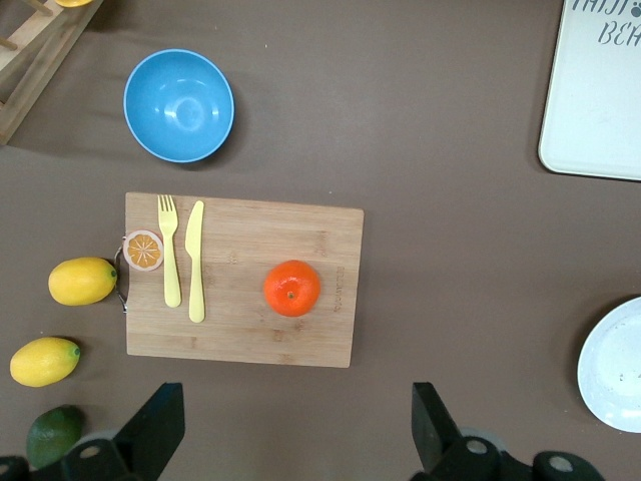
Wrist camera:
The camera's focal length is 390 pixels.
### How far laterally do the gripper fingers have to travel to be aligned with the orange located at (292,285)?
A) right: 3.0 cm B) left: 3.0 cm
B

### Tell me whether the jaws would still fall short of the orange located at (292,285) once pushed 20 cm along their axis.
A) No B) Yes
B

